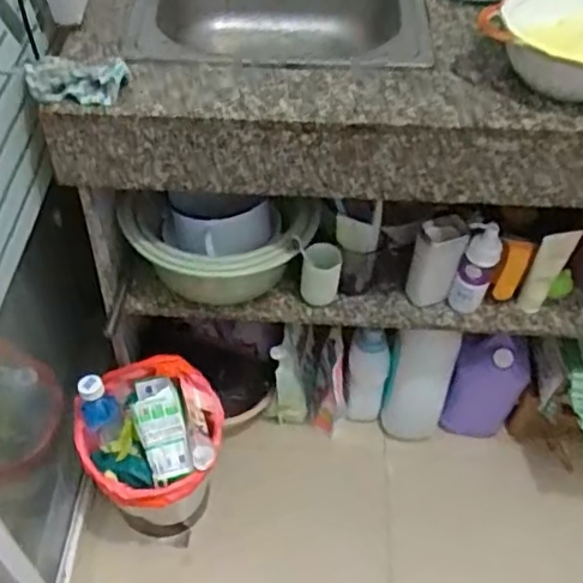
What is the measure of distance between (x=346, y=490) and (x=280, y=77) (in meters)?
0.775

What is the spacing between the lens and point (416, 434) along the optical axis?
1457 millimetres

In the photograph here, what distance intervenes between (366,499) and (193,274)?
1.894ft

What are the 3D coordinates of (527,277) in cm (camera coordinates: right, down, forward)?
(36.3, -1.8, 112.4)

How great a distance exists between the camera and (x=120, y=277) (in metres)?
1.056

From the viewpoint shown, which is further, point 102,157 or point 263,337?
point 263,337

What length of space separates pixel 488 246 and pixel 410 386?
423 millimetres

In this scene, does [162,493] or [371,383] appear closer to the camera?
[162,493]

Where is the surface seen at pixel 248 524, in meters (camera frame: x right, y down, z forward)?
(-0.082, 0.454, 1.312)

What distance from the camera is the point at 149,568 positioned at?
50.09 inches

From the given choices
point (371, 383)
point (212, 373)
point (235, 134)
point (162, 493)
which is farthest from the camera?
point (371, 383)

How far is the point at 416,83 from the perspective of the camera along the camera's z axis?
91.3cm

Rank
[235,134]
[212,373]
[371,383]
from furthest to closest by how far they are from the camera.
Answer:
[371,383]
[212,373]
[235,134]

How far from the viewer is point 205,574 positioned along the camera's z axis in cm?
128.4

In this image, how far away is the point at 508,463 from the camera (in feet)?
4.623

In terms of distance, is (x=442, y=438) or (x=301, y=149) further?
(x=442, y=438)

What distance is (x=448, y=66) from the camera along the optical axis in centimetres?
91.3

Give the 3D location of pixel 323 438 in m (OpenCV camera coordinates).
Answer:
(0.066, 0.313, 1.463)

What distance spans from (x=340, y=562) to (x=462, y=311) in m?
0.536

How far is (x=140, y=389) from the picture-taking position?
3.765ft

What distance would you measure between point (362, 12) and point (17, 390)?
842 millimetres

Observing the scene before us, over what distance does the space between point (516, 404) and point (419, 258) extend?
0.455 metres

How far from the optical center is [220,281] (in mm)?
1055
